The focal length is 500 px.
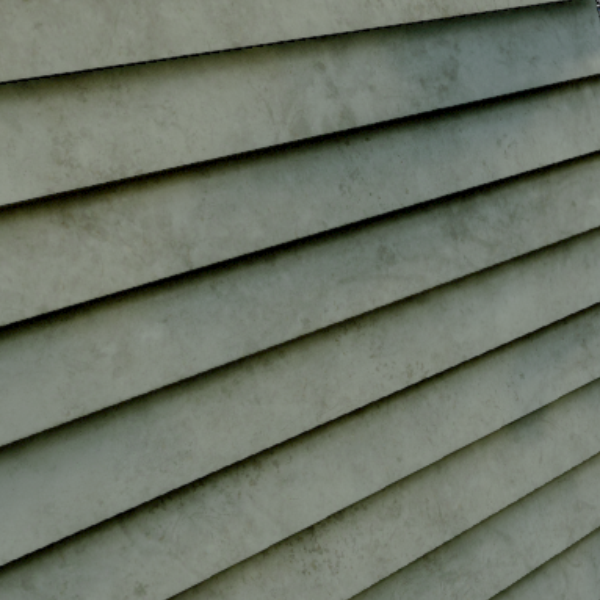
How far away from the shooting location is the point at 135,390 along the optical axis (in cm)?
119

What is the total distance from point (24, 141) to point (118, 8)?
381mm

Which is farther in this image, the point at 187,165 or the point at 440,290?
the point at 440,290

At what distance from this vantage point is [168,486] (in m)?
1.24

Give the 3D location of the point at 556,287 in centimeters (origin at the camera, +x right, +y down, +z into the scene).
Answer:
(85, -5, 170)

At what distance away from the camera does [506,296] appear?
162 centimetres

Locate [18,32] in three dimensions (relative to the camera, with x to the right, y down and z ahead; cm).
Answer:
(-62, -59, 103)

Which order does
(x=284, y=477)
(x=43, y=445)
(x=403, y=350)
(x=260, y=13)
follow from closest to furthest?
1. (x=43, y=445)
2. (x=260, y=13)
3. (x=284, y=477)
4. (x=403, y=350)

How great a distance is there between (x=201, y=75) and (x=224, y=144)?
7.0 inches

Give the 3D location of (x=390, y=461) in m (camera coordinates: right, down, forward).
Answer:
(0.26, 0.46, 1.49)

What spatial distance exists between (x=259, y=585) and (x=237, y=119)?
1205mm

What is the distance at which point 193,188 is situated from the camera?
121cm

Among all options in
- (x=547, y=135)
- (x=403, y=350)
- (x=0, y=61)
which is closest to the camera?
(x=0, y=61)

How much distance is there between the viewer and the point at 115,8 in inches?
43.3

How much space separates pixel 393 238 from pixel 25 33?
3.42 ft

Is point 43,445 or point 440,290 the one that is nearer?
point 43,445

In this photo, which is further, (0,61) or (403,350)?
(403,350)

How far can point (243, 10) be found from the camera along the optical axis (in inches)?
47.8

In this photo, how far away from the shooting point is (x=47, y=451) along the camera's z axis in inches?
44.7

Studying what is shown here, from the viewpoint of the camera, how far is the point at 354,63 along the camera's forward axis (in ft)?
4.44

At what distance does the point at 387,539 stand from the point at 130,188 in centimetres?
120

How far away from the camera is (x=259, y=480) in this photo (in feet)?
4.40

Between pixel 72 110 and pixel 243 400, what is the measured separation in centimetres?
81
